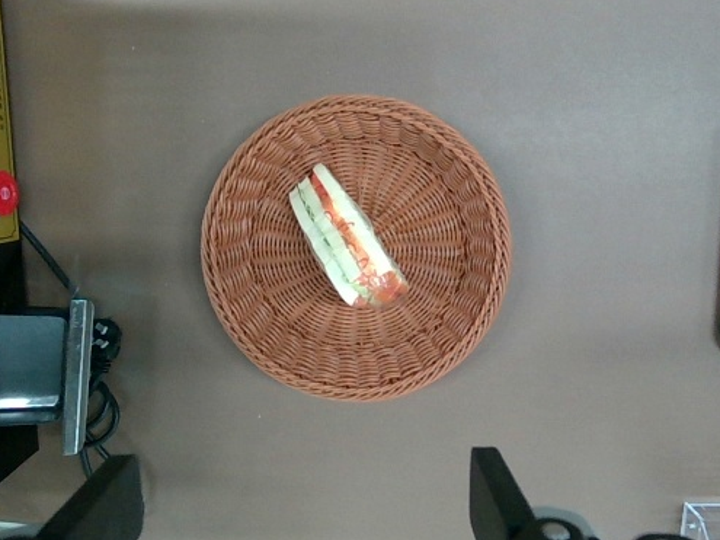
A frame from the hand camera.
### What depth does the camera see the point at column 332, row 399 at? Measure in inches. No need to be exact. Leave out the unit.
22

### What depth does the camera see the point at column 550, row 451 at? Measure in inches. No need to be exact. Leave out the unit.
25

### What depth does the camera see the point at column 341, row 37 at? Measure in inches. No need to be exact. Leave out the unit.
22

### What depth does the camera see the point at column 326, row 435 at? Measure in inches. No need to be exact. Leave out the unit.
25

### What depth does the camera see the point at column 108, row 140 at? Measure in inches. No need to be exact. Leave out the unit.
23

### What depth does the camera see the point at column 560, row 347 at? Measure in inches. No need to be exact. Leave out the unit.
24

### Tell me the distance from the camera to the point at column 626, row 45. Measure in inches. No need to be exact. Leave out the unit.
22

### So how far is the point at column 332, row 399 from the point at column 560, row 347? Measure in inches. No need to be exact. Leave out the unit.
10

